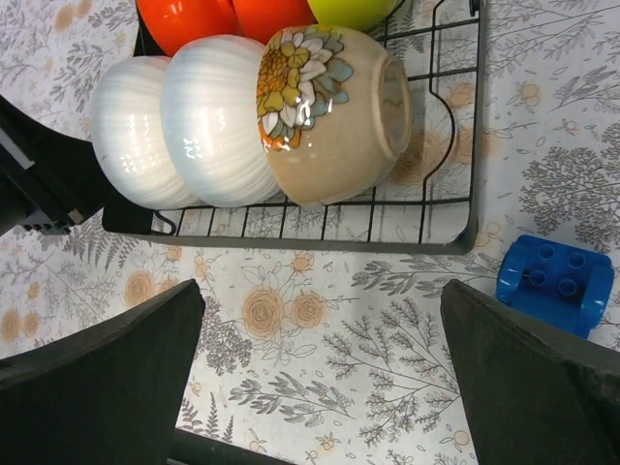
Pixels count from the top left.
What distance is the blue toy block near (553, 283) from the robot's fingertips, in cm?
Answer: 16.2 cm.
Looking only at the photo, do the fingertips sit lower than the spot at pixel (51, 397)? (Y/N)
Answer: N.
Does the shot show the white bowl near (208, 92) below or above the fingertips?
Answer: The white bowl near (208, 92) appears above the fingertips in the shot.
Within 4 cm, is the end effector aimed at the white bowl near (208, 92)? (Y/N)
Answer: N.
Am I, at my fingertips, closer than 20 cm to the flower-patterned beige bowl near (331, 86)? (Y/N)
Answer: Y.
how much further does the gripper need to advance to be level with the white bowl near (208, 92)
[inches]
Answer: Around 5.6 in forward.
